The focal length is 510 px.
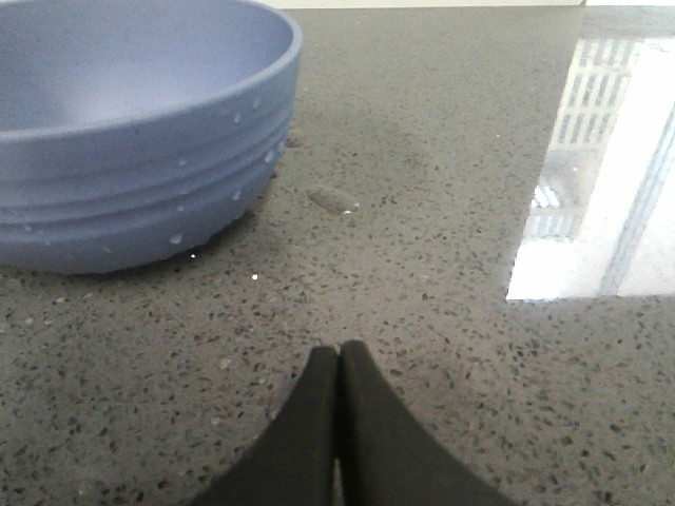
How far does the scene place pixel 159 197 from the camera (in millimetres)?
141

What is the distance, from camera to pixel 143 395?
0.149m

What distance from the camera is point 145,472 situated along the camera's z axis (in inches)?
5.16

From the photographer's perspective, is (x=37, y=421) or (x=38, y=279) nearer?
(x=37, y=421)

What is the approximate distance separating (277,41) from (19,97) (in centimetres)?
10.3

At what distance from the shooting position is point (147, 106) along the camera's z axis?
0.748ft

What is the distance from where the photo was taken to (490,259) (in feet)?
0.658

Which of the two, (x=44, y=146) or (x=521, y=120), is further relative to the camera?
(x=521, y=120)

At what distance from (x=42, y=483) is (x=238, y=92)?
0.359 feet

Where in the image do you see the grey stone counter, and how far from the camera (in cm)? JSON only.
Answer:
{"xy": [443, 349], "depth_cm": 16.4}

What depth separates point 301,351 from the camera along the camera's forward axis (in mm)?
163

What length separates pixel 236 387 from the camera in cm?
15.2

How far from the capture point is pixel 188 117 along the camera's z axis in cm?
12.7

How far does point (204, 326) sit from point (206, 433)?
1.57 inches

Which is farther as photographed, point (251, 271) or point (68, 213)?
point (251, 271)

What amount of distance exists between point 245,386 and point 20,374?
6.7 cm

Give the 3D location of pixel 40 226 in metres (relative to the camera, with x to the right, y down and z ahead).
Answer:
(-0.077, -0.004, 0.133)

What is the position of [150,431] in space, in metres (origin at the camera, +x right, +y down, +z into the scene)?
(-0.052, 0.051, 0.140)
